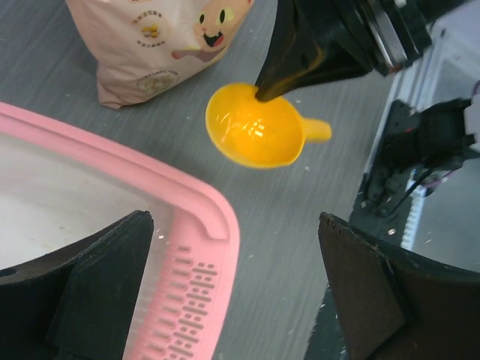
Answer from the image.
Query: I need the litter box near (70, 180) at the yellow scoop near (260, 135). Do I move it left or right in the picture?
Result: right
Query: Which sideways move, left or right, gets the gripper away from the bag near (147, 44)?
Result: right
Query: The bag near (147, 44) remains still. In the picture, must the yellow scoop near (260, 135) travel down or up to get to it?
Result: up
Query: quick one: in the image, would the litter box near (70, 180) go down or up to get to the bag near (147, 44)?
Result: up
